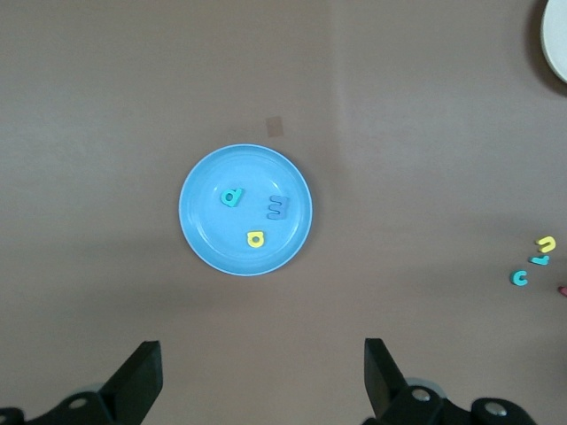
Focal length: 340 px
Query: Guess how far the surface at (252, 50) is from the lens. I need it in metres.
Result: 0.512 m
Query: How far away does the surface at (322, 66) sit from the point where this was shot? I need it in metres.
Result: 0.517 m
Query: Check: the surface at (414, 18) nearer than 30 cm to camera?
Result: no
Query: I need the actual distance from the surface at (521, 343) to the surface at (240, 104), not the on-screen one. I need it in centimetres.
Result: 60.4 cm
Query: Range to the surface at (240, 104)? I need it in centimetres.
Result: 51.9 cm
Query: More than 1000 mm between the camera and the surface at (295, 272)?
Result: no
